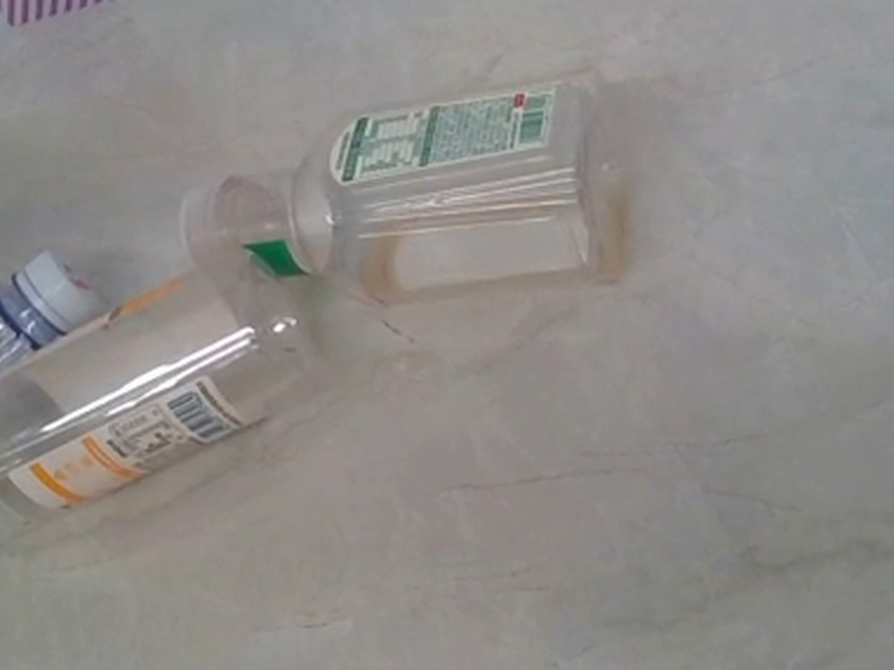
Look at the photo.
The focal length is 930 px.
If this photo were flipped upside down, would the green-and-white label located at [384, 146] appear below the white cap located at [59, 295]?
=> yes
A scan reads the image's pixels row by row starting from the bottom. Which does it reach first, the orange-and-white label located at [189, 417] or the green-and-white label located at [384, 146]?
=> the orange-and-white label
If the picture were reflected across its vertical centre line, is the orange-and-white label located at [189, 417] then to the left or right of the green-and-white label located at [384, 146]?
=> right
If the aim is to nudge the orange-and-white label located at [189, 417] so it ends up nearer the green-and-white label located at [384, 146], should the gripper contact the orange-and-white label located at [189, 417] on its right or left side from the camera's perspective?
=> left
